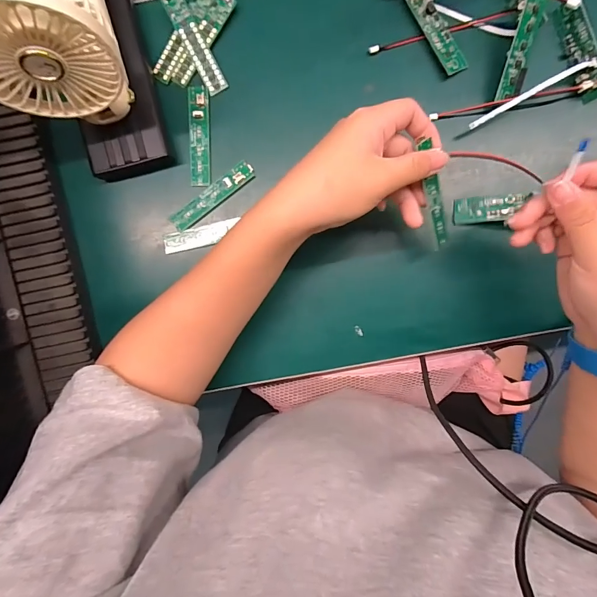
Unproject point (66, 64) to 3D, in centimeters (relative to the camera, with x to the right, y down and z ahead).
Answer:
(-14.6, -14.8, 23.6)

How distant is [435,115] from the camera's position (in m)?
0.309

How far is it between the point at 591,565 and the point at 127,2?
524 millimetres

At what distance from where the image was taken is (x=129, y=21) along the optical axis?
307 millimetres

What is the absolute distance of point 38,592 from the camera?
0.503 feet

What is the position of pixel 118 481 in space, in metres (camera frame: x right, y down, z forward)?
(-0.097, 0.099, 0.206)

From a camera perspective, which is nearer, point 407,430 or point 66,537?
point 66,537

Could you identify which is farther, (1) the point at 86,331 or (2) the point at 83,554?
(1) the point at 86,331

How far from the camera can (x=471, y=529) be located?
22.1cm

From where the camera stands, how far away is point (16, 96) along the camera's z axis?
25.0 cm

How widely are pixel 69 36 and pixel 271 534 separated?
0.998ft

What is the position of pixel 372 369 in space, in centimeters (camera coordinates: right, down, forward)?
(7.8, 7.3, 38.0)

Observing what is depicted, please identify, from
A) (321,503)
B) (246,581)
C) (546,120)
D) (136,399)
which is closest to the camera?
(246,581)

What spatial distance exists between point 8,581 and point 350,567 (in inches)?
6.09

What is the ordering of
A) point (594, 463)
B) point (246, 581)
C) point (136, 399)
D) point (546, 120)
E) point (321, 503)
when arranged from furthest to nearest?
point (546, 120)
point (594, 463)
point (136, 399)
point (321, 503)
point (246, 581)

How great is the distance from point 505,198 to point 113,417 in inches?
13.29

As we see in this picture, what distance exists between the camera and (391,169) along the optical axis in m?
0.226

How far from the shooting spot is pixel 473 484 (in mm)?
264

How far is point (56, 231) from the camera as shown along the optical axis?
315mm

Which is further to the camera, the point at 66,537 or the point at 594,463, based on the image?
the point at 594,463

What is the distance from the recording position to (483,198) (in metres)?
0.308

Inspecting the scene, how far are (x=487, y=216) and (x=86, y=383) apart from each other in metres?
0.329

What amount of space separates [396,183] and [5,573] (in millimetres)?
271
